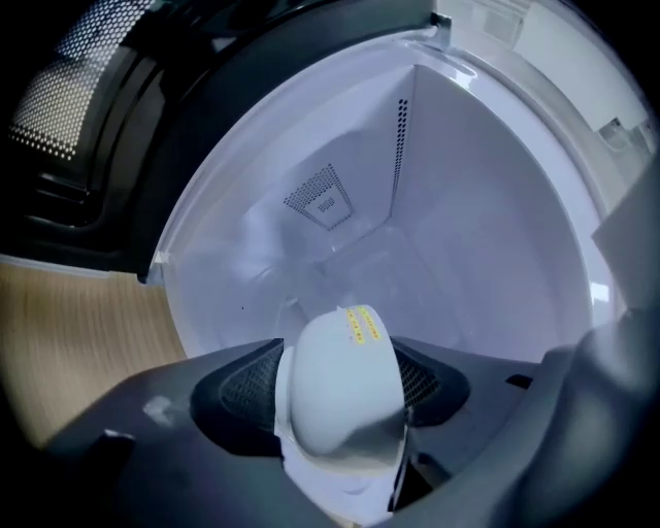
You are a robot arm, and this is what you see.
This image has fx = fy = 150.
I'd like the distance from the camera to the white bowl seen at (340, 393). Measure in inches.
The depth is 2.0 inches.
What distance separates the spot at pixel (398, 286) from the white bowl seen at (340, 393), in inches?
approx 10.3 inches
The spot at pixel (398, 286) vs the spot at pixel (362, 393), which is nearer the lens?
Looks like the spot at pixel (362, 393).
